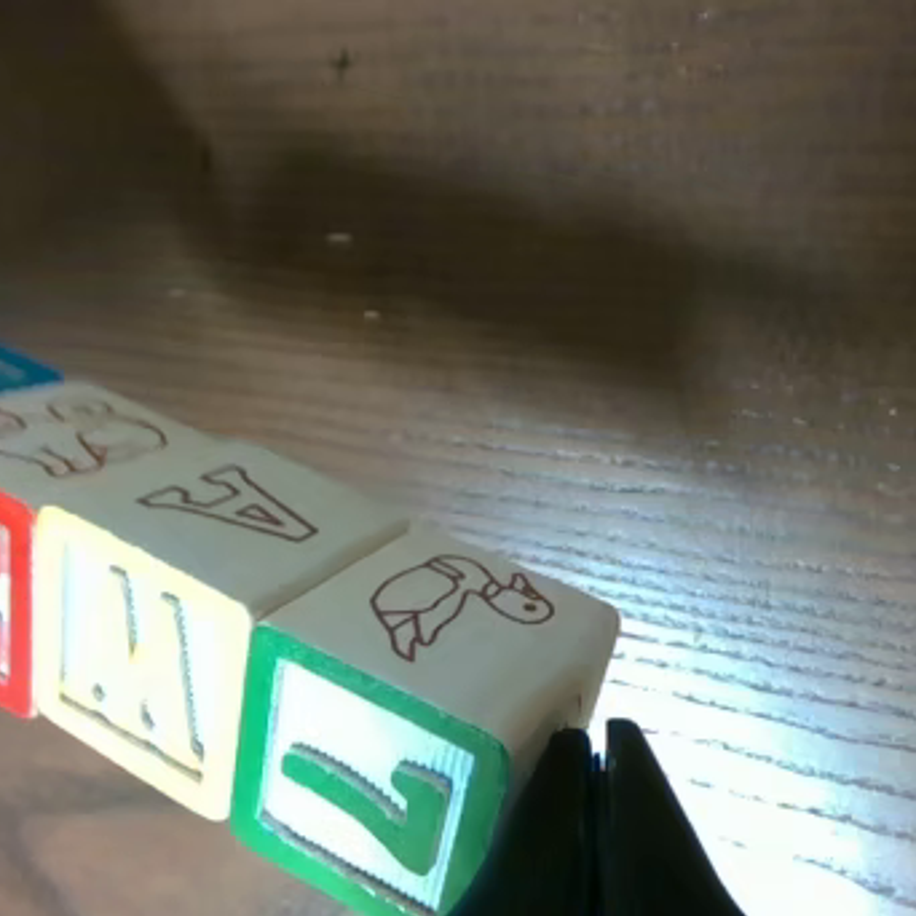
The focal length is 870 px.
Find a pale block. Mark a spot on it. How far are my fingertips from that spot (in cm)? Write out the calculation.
Where the fingertips would meet: at (568, 798), depth ≈ 9.5 cm
Pale block: at (178, 553), depth ≈ 9.3 cm
Ahead = object depth − fingertip depth = 9.3 − 9.5 = -0.2 cm
Right of the fingertips ≈ -4.2 cm
Down from the fingertips ≈ -2.7 cm
Total distance = √(ahead² + right² + down²) = √((-0.2)² + (-4.2)² + (-2.7)²) = 5.0 cm
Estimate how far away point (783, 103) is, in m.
0.16
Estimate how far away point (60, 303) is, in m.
0.21
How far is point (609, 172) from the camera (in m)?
0.17
